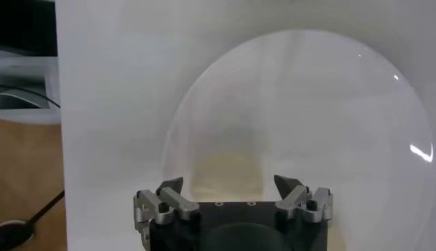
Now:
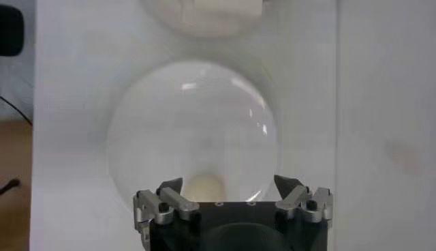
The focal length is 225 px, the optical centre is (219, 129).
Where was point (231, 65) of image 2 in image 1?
[346, 31]
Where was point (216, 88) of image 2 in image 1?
[327, 72]
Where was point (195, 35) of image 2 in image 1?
out of view
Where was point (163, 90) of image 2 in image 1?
[243, 81]
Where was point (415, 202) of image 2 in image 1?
out of view
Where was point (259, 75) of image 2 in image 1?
[394, 44]
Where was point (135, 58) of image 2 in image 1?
[197, 35]
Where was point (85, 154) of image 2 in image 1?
[133, 184]
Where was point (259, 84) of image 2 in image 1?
[394, 60]
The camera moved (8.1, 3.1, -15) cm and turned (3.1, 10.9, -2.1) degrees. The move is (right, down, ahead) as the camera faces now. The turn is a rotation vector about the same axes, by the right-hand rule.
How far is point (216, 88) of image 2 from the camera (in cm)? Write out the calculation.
Match in image 1: (327, 72)
Lens distortion: small
With the camera's turn undone = (327, 72) rotated by (-3.1, -10.9, 2.1) degrees = (279, 91)
Parallax in x = 279 - 216 = 63 px
Pixels from centre = 279 - 219 = 60 px
Depth = (focal length * move right - pixels from centre * move ahead) / parallax = (225 * 8.1 - 60 * (-15)) / 63 = (1822.5 - (-900)) / 63 = 2722.5 / 63 = 43.2 cm
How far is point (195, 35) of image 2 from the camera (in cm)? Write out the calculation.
Match in image 1: out of view, so can't triangulate
Depth: about 43.3 cm
